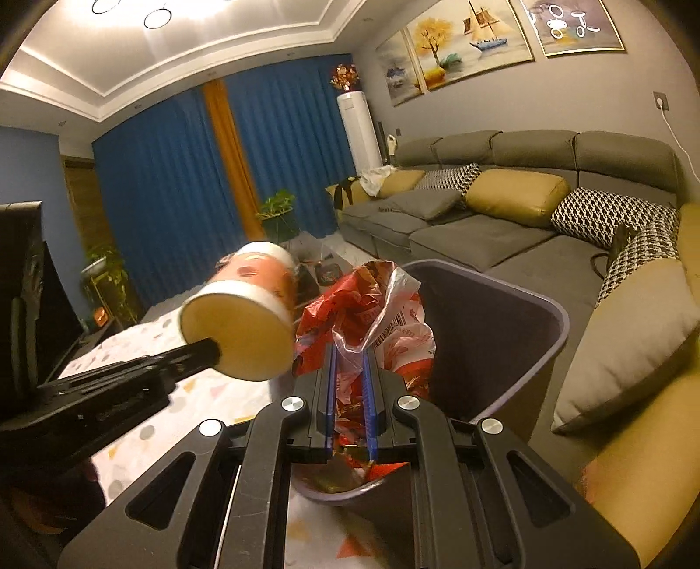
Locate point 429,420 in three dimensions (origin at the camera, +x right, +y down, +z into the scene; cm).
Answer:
(2.4, 3.9, 7.0)

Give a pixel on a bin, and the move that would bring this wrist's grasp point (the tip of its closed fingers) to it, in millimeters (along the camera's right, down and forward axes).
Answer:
(516,315), offset (151, -10, 81)

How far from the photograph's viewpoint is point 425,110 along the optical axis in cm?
216.3

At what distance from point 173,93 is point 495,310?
372.6 cm

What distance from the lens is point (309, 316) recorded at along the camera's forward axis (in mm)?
141

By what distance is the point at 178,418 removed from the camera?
261mm

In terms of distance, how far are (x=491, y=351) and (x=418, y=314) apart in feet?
0.553

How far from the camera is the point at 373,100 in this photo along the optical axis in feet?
9.290

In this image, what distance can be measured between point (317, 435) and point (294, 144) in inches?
135.74

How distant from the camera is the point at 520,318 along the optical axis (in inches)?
8.11

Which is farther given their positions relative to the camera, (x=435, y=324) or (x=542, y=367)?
(x=435, y=324)

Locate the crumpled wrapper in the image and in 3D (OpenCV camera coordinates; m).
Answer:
(372, 320), at (0.013, 0.018, 0.142)

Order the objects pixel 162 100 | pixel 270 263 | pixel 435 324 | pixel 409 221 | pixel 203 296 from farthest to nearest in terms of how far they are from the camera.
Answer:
pixel 162 100, pixel 409 221, pixel 435 324, pixel 270 263, pixel 203 296

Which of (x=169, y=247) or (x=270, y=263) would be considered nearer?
(x=270, y=263)

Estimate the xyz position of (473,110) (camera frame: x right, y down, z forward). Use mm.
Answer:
(994, -1405, 1650)

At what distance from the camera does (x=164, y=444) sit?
8.75 inches

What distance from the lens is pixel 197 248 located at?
290.8 cm

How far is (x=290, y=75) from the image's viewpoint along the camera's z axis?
8.516ft

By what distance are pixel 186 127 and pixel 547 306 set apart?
3603 millimetres
